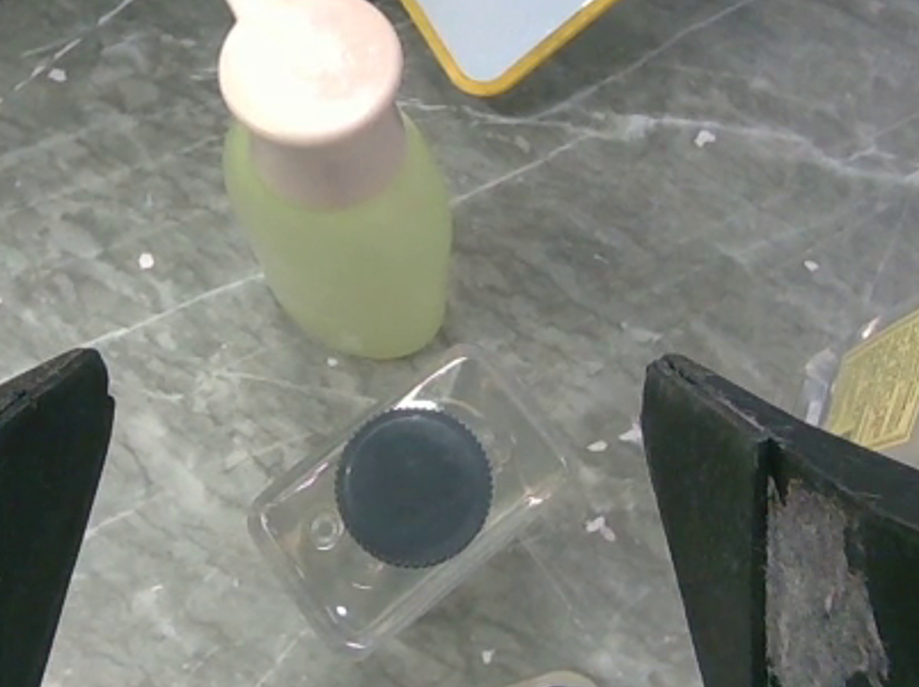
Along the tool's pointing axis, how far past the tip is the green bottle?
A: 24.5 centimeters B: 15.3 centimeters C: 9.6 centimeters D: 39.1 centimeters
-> C: 9.6 centimeters
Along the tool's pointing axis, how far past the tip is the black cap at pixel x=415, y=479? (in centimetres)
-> 0.7 centimeters
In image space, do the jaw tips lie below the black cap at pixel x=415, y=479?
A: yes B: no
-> B: no
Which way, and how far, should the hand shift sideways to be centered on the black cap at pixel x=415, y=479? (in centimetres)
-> Right: 0.5 centimeters
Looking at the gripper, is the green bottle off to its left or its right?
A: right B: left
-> B: left
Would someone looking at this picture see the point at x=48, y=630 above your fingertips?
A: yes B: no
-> B: no
